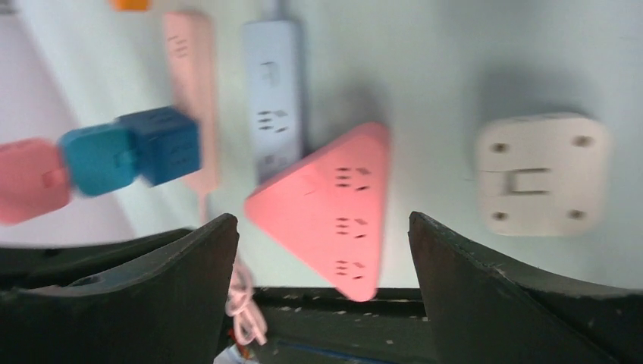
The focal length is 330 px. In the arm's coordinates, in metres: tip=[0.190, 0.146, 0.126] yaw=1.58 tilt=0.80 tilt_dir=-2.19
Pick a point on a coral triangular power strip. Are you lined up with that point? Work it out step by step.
Coral triangular power strip: at (315, 206)
Going straight down, the gripper lands at: (428, 154)
Offset right in the picture ≈ -0.064 m
Offset up in the picture ≈ -0.045 m
Picture right, in the arm's axes = (cos(yaw), sin(yaw)) = (cos(1.58), sin(1.58)) = (-0.009, 1.000)
Picture up, in the arm's axes = (-sin(yaw), cos(yaw)) = (-1.000, -0.009)
Move = offset right × picture right + offset up × picture up = -0.064 × (-0.009, 1.000) + (-0.045) × (-1.000, -0.009) = (0.046, -0.064) m
Goal = tip + move = (0.190, 0.146) + (0.046, -0.064) = (0.236, 0.082) m
Length of the move = √(0.046² + (-0.064)²) = 0.079 m
Lined up (within 0.02 m)? 0.079 ≥ 0.02, so no
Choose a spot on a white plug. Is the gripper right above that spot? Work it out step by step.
White plug: at (543, 152)
Going straight down, the gripper lands at: (428, 154)
Offset right in the picture ≈ 0.068 m
Offset up in the picture ≈ 0.022 m
Picture right, in the arm's axes = (cos(yaw), sin(yaw)) = (cos(1.58), sin(1.58)) = (-0.009, 1.000)
Picture up, in the arm's axes = (-sin(yaw), cos(yaw)) = (-1.000, -0.009)
Move = offset right × picture right + offset up × picture up = 0.068 × (-0.009, 1.000) + 0.022 × (-1.000, -0.009) = (-0.023, 0.068) m
Goal = tip + move = (0.190, 0.146) + (-0.023, 0.068) = (0.167, 0.214) m
Length of the move = √((-0.023)² + 0.068²) = 0.072 m
Lined up (within 0.02 m)? 0.072 ≥ 0.02, so no
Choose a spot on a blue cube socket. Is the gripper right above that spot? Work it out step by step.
Blue cube socket: at (164, 129)
Going straight down, the gripper lands at: (428, 154)
Offset right in the picture ≈ -0.237 m
Offset up in the picture ≈ -0.010 m, ignoring height (the point only appears above the landing spot because of the viewpoint)
Picture right, in the arm's axes = (cos(yaw), sin(yaw)) = (cos(1.58), sin(1.58)) = (-0.009, 1.000)
Picture up, in the arm's axes = (-sin(yaw), cos(yaw)) = (-1.000, -0.009)
Move = offset right × picture right + offset up × picture up = -0.237 × (-0.009, 1.000) + (-0.010) × (-1.000, -0.009) = (0.012, -0.237) m
Goal = tip + move = (0.190, 0.146) + (0.012, -0.237) = (0.202, -0.091) m
Length of the move = √(0.012² + (-0.237)²) = 0.237 m
Lined up (within 0.02 m)? 0.237 ≥ 0.02, so no
